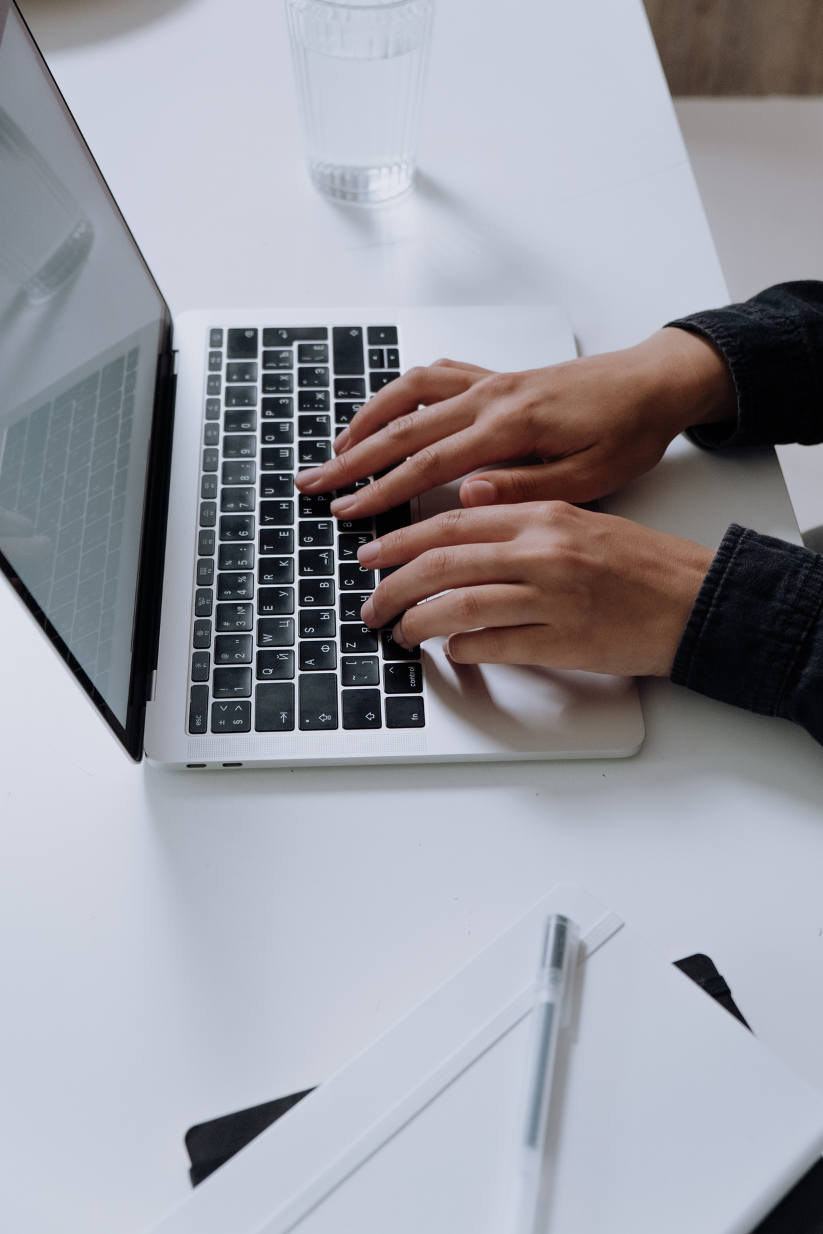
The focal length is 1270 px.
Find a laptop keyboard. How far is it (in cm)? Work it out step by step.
Pixel: (289, 541)
Opposite edges: (282, 330), (300, 729)
Size in the image = √((300 - 282)² + (729 - 330)²) = 399 px
True size ≈ 19.0 cm
Distance from the camera = focal length × true size / size in the image = 1270 × 19.0 / 399 = 60.5 cm
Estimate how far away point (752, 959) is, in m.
0.510
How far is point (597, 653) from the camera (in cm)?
55.9
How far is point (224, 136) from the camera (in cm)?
76.9
